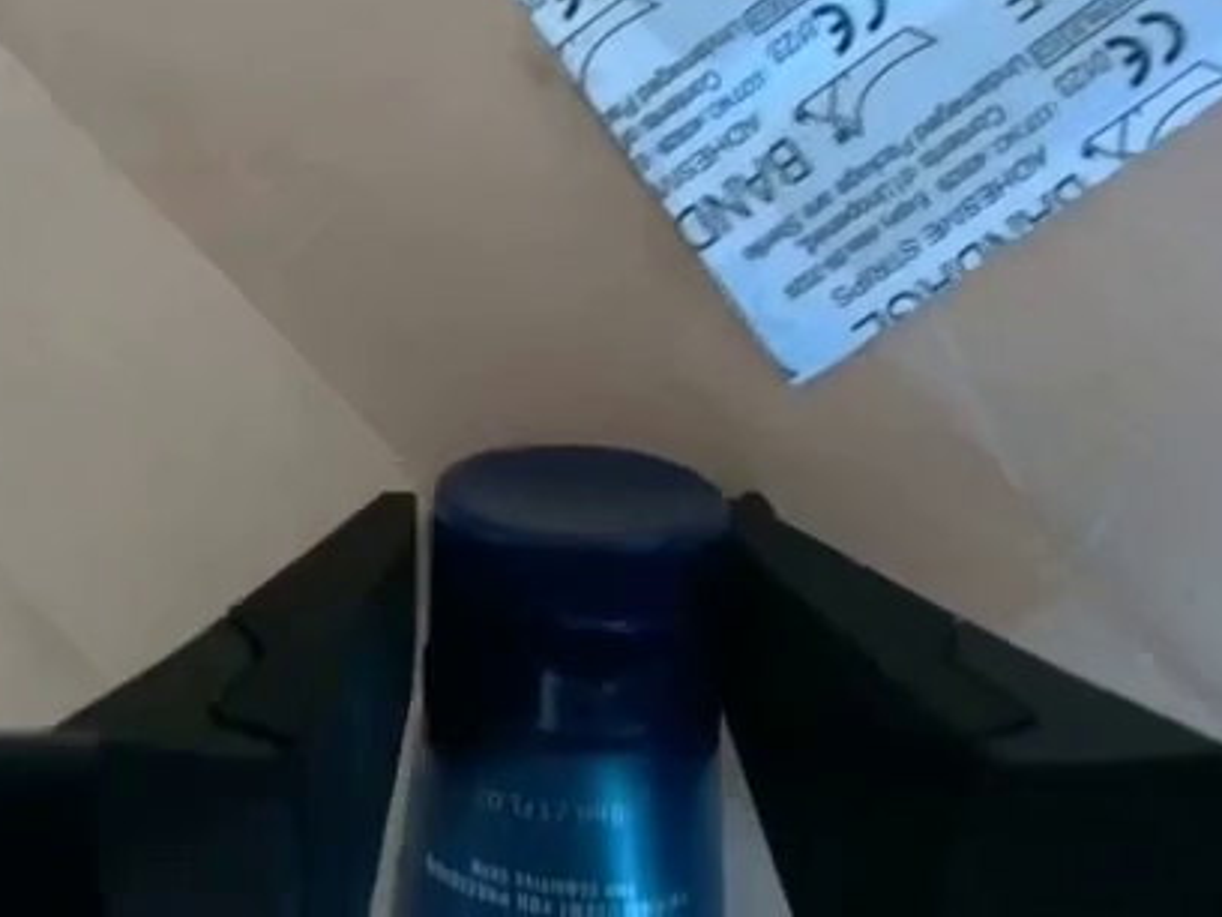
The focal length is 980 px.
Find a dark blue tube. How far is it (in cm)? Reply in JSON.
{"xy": [573, 630], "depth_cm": 8.5}
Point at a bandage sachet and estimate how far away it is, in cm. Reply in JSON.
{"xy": [962, 61], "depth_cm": 10.3}
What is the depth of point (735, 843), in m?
0.11
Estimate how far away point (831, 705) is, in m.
0.08
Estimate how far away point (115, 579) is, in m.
0.12
